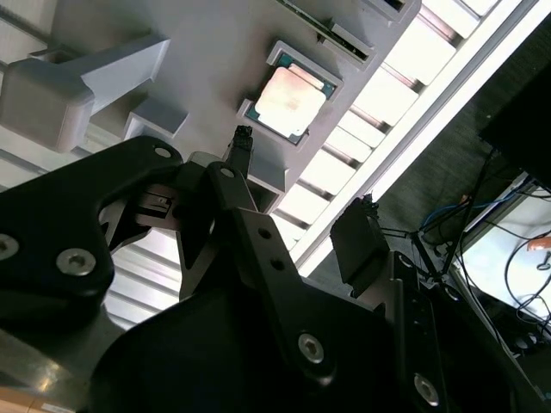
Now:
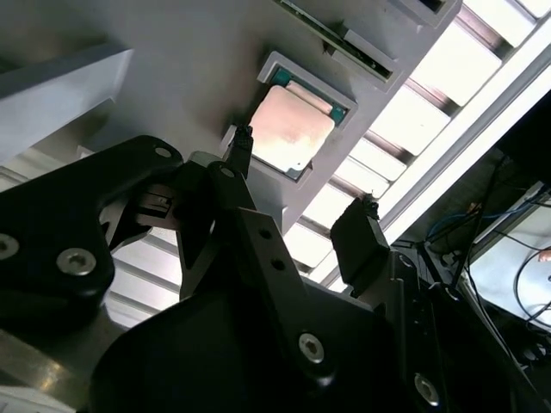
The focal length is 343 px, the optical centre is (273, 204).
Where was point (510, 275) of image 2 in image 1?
[501, 264]
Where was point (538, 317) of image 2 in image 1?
[528, 306]
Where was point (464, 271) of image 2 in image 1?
[456, 260]
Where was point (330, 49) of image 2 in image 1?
[321, 39]
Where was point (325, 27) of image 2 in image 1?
[318, 22]
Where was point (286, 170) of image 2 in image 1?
[288, 136]
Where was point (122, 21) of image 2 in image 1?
[163, 17]
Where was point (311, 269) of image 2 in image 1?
[308, 226]
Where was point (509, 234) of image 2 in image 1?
[498, 224]
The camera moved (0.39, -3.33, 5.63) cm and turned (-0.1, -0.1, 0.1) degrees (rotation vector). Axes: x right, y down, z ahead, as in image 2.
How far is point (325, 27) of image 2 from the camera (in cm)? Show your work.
Match in image 1: (318, 22)
Lens distortion: small
Corrected for the turn = (318, 22) rotated by (0.1, 0.1, -0.1) degrees = (318, 21)
Disparity in x = 318 - 325 = -7 px, too small to triangulate
Depth by eye ≈ 17.9 cm
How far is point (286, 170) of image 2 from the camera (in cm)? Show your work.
Match in image 1: (288, 136)
Lens distortion: small
Corrected for the turn = (288, 136) rotated by (0.1, 0.1, -0.1) degrees = (288, 135)
Disparity in y = 135 - 170 = -35 px
Pixels from centre = 135 - 204 = -69 px
Depth = (focal length * move down - pixels from centre * move ahead) / disparity = (343 * (-3.33) - (-69) * 5.63) / (-35) = (-1142.19 - (-388.47)) / (-35) = -753.72 / (-35) = 21.5 cm
